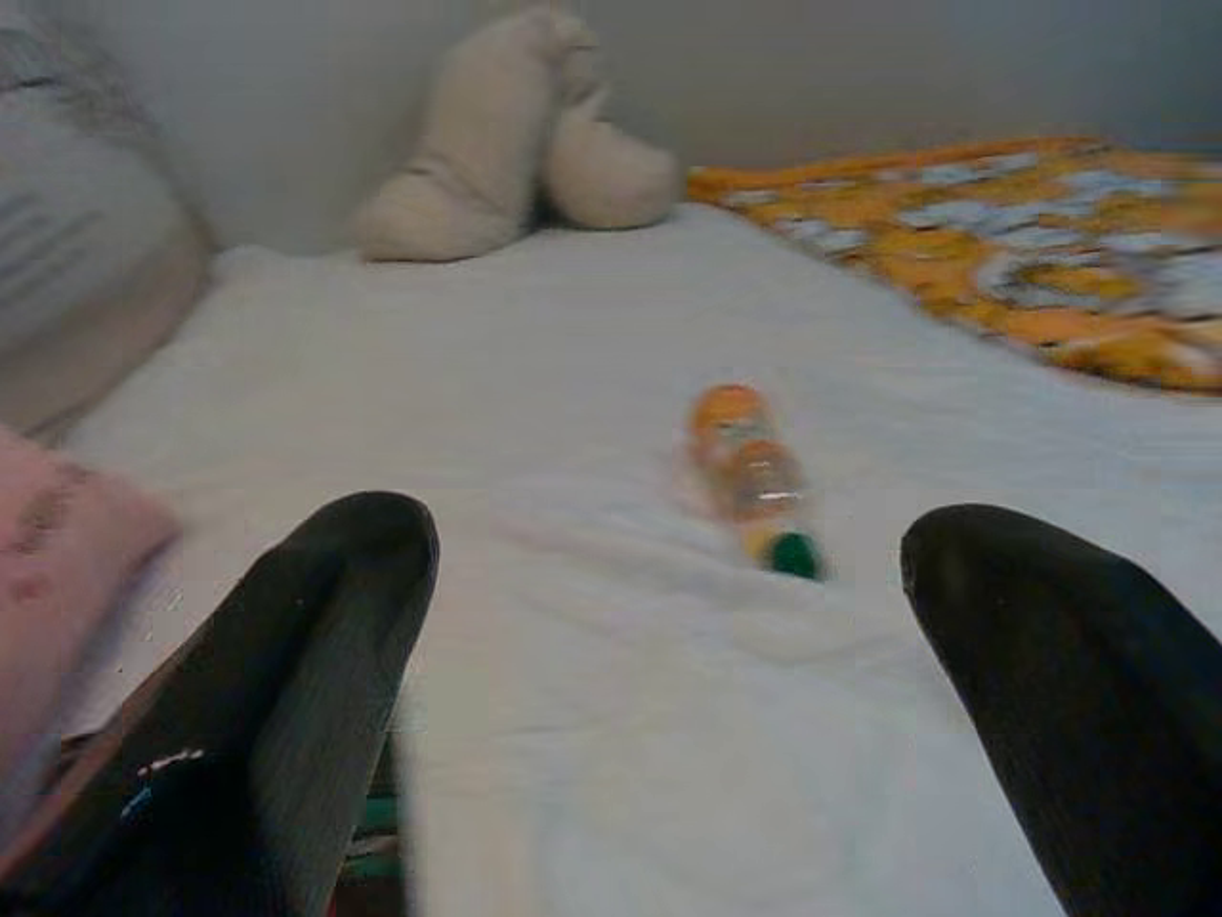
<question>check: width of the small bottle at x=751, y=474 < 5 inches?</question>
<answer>yes</answer>
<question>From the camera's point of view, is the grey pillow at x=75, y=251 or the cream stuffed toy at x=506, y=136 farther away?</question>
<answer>cream stuffed toy</answer>
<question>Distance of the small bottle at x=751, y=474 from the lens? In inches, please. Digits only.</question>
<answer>19.5</answer>
